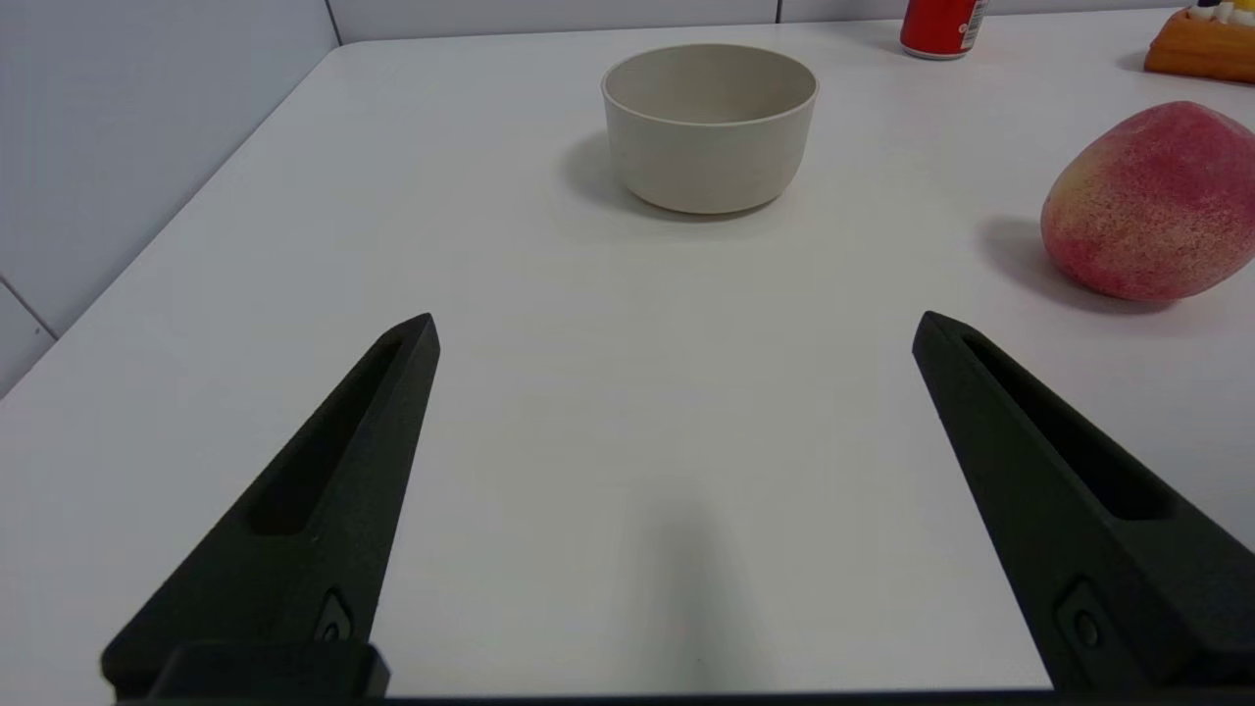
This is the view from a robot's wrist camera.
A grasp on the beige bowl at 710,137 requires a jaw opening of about 10.0 centimetres.
